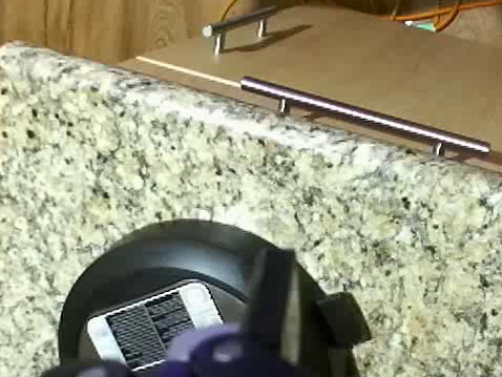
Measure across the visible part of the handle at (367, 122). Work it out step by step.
Actual size ≈ 19.5 cm
Edge pixels: (240, 87), (481, 154)
Size in pixels = √((481 - 240)² + (154 - 87)²) = 250 px
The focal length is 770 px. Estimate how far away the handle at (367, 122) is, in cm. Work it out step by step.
Depth = focal length · actual size / size in pixels = 770 · 19.5 / 250 = 60.1 cm
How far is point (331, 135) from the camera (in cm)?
53.1
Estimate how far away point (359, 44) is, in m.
0.96
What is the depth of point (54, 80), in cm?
54.9
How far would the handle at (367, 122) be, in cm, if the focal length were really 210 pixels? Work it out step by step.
Depth = focal length · actual size / size in pixels = 210 · 19.5 / 250 = 16.4 cm
